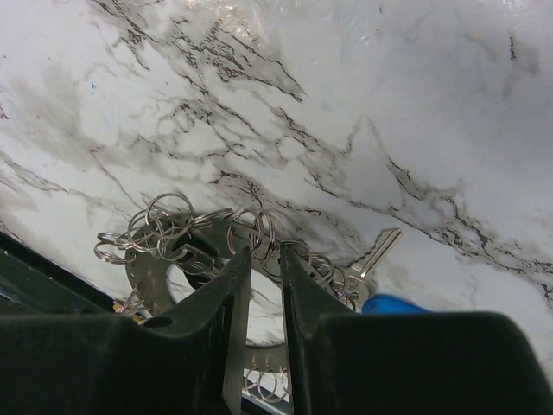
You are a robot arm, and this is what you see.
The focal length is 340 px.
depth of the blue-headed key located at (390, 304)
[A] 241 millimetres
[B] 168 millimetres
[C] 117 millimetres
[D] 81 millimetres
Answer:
[B]
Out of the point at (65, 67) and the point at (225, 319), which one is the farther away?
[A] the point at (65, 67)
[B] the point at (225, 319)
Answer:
[A]
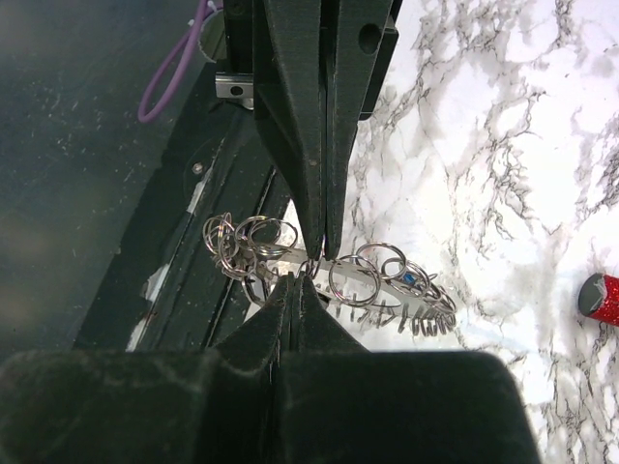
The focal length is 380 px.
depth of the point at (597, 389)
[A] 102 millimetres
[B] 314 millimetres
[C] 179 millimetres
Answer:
[B]
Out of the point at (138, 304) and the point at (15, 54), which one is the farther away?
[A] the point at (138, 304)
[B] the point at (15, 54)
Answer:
[B]
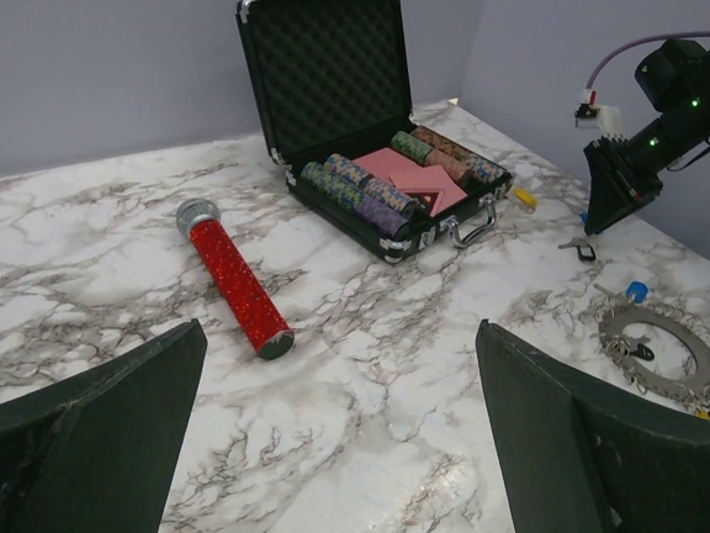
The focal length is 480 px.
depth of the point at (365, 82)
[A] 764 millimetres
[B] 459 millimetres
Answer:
[A]
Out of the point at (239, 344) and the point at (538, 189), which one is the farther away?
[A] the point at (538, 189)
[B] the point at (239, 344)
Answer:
[A]
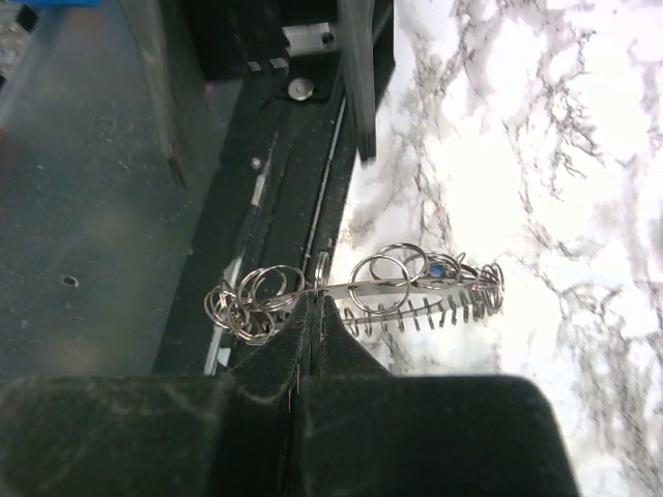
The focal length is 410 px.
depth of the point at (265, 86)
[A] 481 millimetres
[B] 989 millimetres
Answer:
[A]
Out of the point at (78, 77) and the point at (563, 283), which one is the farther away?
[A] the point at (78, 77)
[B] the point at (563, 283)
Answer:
[A]
